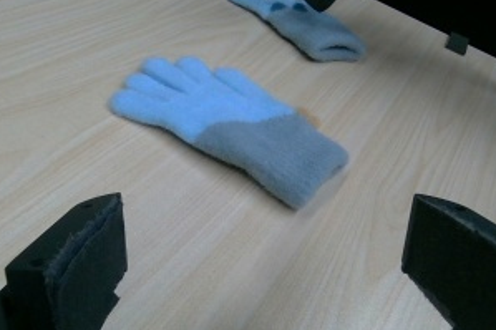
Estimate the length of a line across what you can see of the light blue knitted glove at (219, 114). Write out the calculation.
True span ≈ 13.1 cm
Endpoints: (140, 72), (332, 175)
Span in pixels = √((332 - 140)² + (175 - 72)²) = 218 px
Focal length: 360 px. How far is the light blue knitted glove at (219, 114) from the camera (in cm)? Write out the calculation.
Distance from the camera = focal length · true span / span in pixels = 360 · 13.1 / 218 = 21.6 cm
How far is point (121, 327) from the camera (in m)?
0.13
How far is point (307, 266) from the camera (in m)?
0.17
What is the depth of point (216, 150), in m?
0.19
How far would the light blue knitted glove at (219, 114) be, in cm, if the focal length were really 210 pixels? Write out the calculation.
Distance from the camera = focal length · true span / span in pixels = 210 · 13.1 / 218 = 12.6 cm
